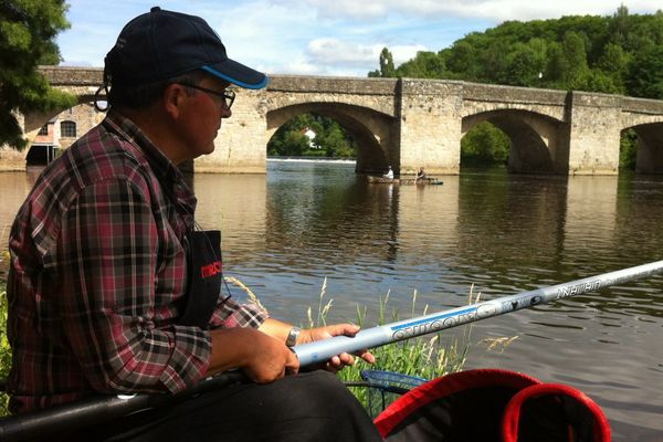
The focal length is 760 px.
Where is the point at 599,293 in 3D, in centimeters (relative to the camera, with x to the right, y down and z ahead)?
(294, 79, 838)

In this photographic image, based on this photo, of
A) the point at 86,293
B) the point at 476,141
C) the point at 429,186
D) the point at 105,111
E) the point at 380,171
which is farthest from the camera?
the point at 476,141

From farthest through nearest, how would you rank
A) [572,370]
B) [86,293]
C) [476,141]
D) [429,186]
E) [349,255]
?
[476,141], [429,186], [349,255], [572,370], [86,293]

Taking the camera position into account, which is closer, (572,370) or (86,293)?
(86,293)

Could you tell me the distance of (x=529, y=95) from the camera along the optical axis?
37906 millimetres

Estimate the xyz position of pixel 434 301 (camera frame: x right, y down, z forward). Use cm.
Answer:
(107, 83, 789)

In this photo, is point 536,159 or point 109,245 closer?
point 109,245

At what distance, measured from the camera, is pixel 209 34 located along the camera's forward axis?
1793 millimetres

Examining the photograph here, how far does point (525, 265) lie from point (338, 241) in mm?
3334

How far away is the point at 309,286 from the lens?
8.48 m

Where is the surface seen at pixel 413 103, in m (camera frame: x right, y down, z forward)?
(3.80, -5.44, 35.28)

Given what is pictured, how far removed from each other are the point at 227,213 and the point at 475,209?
20.4 feet

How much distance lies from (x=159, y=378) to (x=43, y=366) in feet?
0.83

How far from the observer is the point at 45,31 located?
42.7 feet

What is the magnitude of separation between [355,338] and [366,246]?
385 inches

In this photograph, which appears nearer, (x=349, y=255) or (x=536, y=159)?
(x=349, y=255)

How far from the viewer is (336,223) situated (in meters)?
15.1

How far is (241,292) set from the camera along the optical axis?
721cm

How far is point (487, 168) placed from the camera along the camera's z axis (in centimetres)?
5506

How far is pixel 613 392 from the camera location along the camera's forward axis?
17.2ft

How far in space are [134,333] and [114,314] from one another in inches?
2.4

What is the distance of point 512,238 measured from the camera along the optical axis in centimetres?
1305

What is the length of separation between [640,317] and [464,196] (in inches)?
647
